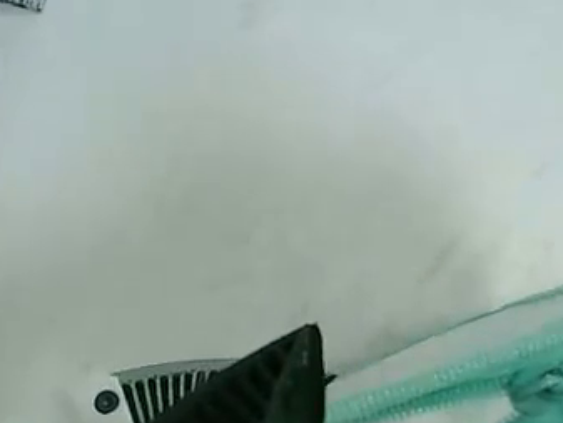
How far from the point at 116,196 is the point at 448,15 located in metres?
0.206

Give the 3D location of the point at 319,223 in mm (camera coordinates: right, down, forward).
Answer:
(19, 6, 382)

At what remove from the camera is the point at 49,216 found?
419 millimetres

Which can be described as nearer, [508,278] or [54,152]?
[508,278]

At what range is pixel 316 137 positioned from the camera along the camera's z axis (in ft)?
1.317

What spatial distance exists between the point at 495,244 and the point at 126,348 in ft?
0.616

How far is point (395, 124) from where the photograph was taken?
394 millimetres

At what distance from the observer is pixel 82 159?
428 millimetres

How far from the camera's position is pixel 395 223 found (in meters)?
0.373

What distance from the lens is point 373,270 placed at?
366mm

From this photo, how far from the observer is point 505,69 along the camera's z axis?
1.284 feet

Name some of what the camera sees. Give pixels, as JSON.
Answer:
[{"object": "slider", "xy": [547, 387]}]

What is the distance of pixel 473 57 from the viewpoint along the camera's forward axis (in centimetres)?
39.8

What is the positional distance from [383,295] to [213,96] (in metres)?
0.151

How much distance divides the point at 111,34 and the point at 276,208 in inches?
6.07

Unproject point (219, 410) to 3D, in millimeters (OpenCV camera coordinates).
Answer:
(-9, 28, 108)
